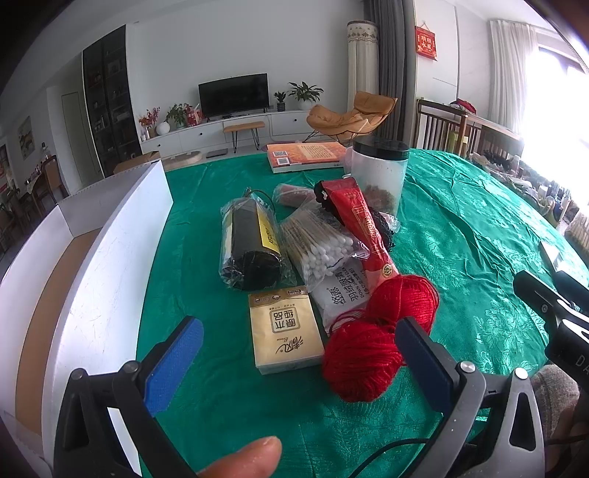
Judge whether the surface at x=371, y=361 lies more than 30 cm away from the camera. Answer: No
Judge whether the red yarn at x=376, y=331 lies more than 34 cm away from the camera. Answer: No
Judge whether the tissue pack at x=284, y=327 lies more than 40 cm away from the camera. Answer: No
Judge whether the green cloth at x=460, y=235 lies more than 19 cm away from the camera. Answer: Yes
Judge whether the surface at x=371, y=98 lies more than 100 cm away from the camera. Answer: Yes
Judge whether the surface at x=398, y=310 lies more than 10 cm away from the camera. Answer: Yes
